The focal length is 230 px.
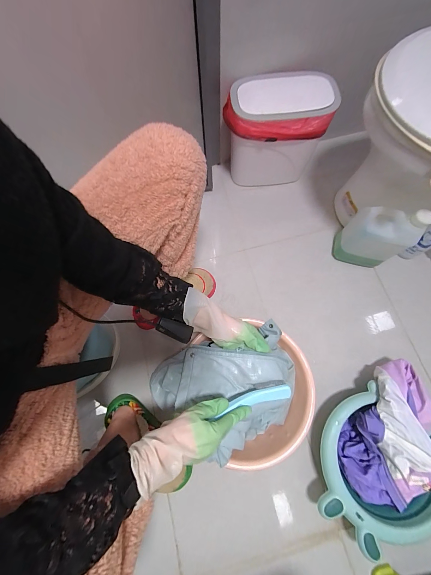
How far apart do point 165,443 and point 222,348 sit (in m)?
0.22

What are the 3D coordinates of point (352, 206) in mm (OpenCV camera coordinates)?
(447, -267, 752)

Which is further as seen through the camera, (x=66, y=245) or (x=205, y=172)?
(x=205, y=172)

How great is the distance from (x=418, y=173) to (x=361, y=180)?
0.929 ft

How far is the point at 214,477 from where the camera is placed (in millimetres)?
655

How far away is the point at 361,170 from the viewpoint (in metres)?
0.72

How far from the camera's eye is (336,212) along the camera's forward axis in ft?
2.62

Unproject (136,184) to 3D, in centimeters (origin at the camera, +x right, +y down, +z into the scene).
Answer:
(-12.2, -15.9, 35.0)

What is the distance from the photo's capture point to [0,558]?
22.3cm

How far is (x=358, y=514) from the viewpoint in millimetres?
525

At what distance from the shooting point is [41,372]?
354 millimetres

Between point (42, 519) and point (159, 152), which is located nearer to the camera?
point (42, 519)

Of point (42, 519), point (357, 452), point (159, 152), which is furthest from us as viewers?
point (357, 452)

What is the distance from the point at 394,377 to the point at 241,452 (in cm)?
42.6

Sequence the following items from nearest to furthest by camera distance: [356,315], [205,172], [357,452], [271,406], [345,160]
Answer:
1. [205,172]
2. [271,406]
3. [357,452]
4. [356,315]
5. [345,160]

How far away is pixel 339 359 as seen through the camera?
70.5 centimetres

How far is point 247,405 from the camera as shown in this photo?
45.3 cm

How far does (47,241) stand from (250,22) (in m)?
0.83

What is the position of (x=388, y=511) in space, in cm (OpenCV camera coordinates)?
(39.8, 51.5, 54.4)

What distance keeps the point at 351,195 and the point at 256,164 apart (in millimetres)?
328

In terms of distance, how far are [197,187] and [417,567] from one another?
3.307 feet

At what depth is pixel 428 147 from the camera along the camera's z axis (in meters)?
0.41

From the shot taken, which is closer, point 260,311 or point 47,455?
point 47,455
